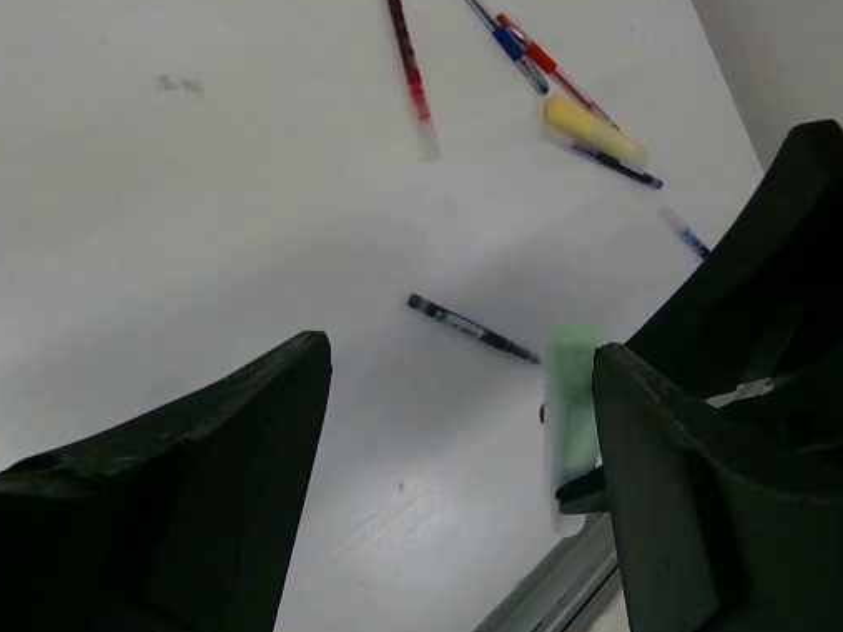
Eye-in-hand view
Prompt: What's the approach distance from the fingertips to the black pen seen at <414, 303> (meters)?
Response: 0.181 meters.

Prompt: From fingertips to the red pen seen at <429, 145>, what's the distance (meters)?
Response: 0.340 meters.

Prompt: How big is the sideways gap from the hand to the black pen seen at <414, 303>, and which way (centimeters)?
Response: Left: 4.1 centimeters.

